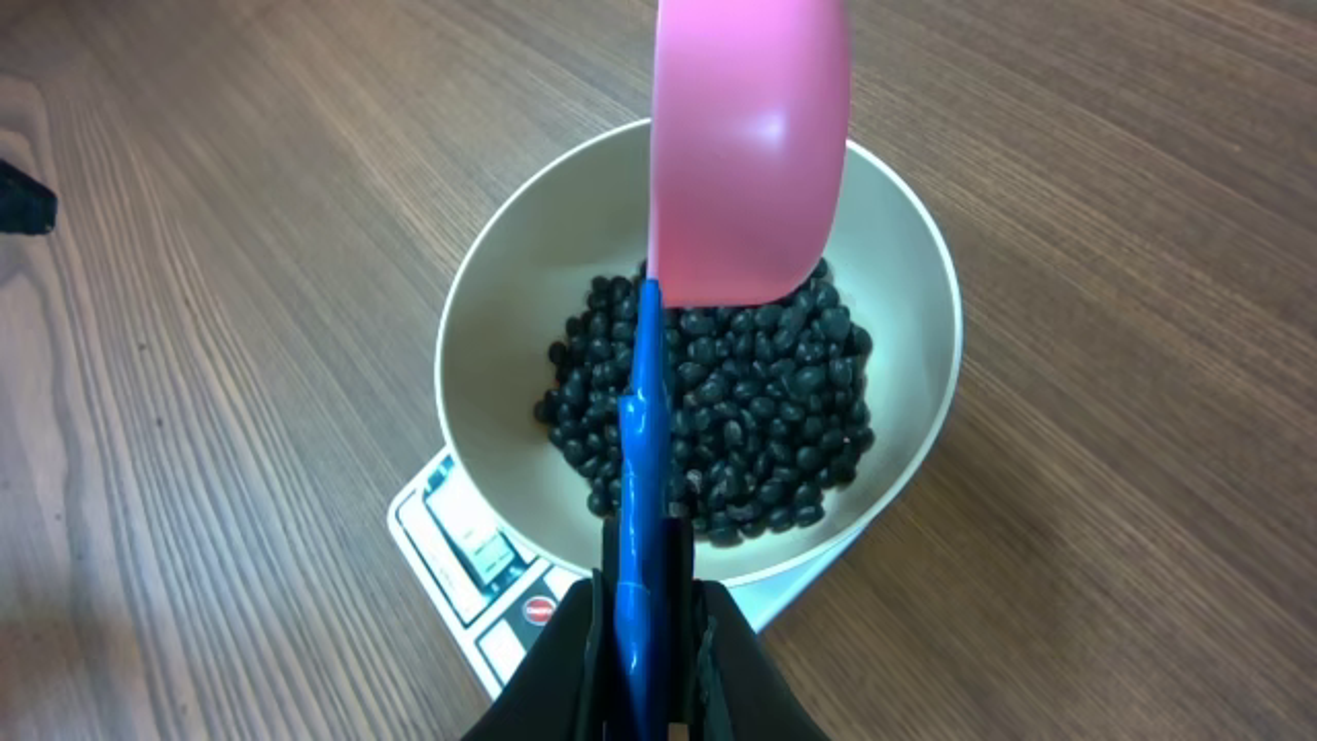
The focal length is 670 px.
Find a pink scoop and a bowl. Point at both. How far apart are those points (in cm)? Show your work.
Pink scoop: at (752, 54), depth ≈ 10.4 cm
Bowl: at (560, 237), depth ≈ 26.7 cm
Difference across the image ≈ 5.2 cm
Depth difference = 26.7 - 10.4 = 16.3 cm
Distance = sqrt(difference across the image^2 + depth difference^2) = sqrt(5.2^2 + 16.3^2) = 17.1 cm
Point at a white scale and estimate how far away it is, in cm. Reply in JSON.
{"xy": [496, 587], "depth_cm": 27.9}
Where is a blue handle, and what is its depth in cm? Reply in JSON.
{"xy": [643, 410], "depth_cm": 9.4}
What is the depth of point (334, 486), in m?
0.34
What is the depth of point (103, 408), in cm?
40.3
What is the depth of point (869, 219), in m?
0.23
